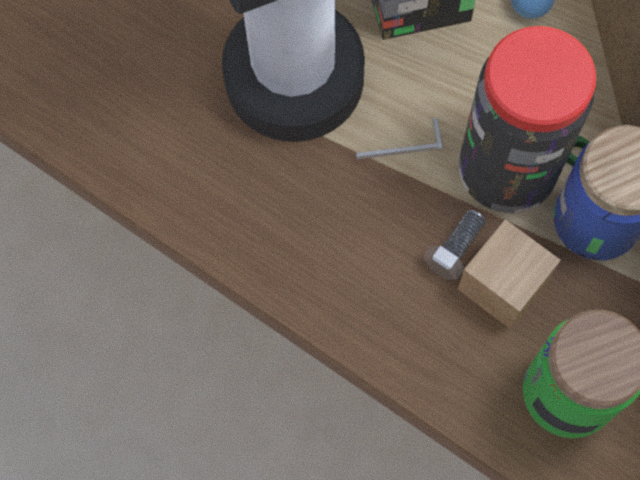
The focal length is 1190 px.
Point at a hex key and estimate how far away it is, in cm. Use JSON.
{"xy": [408, 149], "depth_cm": 85.7}
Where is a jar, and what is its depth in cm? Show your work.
Position in the image: (584, 374)
Edges: (549, 337), (622, 410)
Span in the image = sqrt((622 - 549)^2 + (410 - 337)^2) = 103 px
Actual span ≈ 6.1 cm
Depth = focal length * actual span / span in the image = 1190 * 6.1 / 103 = 70.5 cm
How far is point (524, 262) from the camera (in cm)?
78.7
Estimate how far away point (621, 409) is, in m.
0.712
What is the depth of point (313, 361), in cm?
149.1
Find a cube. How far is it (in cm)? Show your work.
Position in the image: (507, 274)
Edges: (482, 306), (532, 240)
Span in the image = sqrt((532 - 482)^2 + (306 - 240)^2) = 83 px
Actual span ≈ 5.8 cm
Depth = focal length * actual span / span in the image = 1190 * 5.8 / 83 = 83.2 cm
